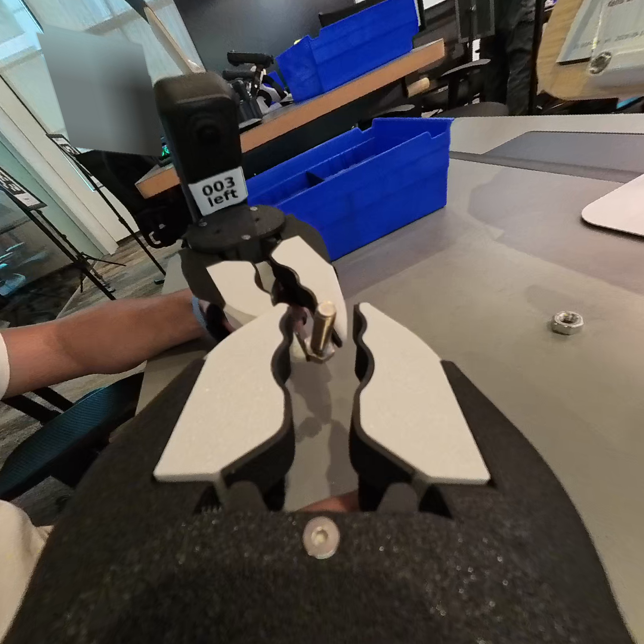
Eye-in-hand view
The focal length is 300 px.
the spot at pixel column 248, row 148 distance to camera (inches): 26.0
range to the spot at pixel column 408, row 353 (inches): 3.8
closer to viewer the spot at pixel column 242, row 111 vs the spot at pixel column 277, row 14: spot at pixel column 242, row 111
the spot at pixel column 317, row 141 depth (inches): 29.0
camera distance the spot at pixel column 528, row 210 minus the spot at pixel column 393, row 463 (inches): 11.1
